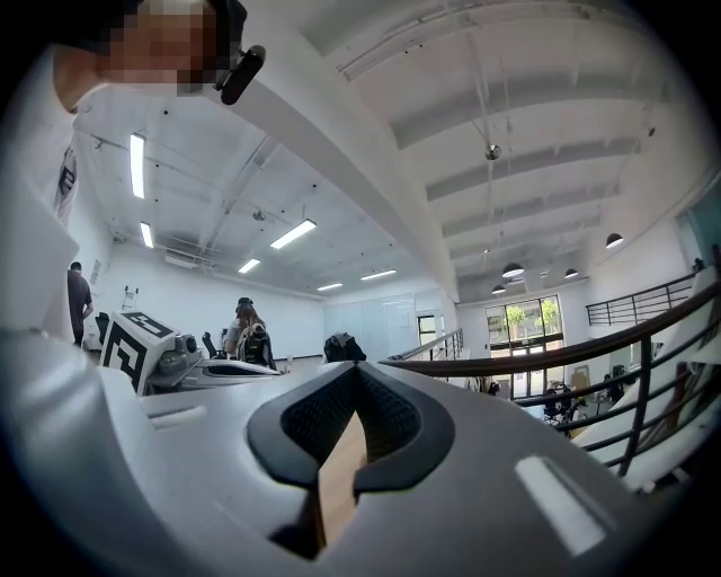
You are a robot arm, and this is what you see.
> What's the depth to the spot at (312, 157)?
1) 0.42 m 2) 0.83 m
2
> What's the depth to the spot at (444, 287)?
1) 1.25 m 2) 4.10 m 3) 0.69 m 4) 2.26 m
2
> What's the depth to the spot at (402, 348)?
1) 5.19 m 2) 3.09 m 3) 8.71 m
1
